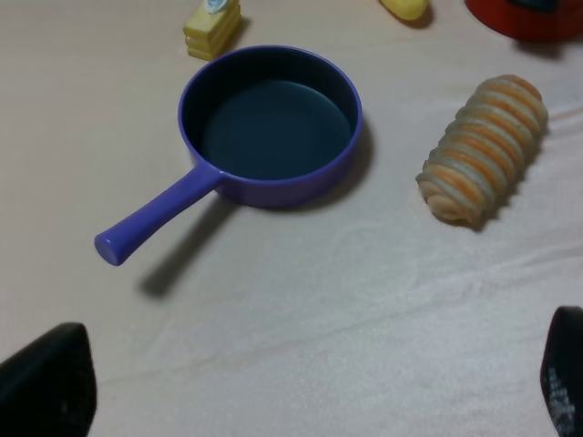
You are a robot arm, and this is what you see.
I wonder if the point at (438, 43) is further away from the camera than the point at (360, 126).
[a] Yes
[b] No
[a] Yes

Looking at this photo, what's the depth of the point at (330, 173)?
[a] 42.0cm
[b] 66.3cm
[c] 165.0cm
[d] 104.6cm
[a] 42.0cm

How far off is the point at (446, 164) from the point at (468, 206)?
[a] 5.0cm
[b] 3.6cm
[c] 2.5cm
[b] 3.6cm

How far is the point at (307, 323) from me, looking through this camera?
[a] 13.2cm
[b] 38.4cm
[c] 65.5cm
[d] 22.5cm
[b] 38.4cm

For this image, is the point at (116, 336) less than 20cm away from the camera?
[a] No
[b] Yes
[a] No

